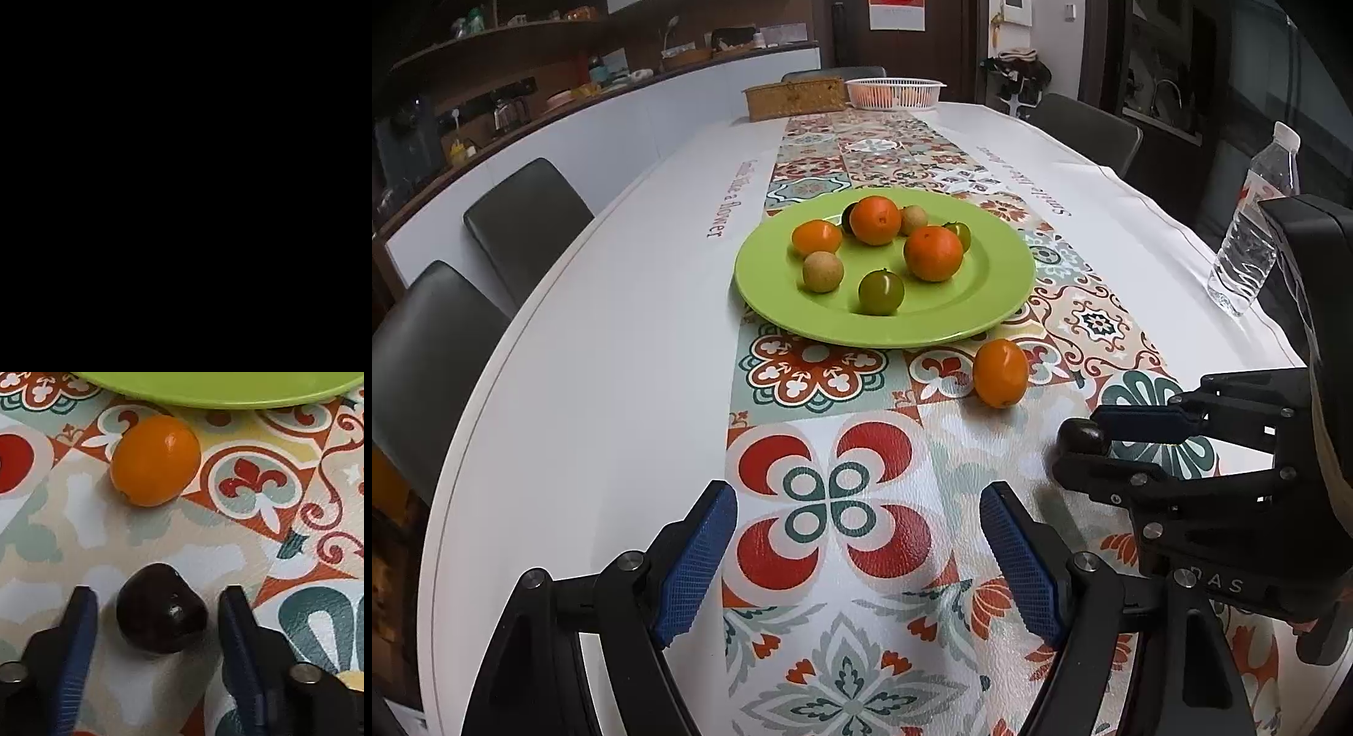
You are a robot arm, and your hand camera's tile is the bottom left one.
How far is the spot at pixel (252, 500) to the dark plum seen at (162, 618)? approximately 6.5 centimeters
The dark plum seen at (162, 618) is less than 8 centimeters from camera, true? no
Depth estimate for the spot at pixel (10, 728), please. approximately 6.8 centimeters
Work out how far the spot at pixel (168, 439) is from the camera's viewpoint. approximately 13.7 centimeters
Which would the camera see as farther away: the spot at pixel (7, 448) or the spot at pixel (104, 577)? the spot at pixel (7, 448)
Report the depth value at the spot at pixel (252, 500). approximately 15.7 centimeters
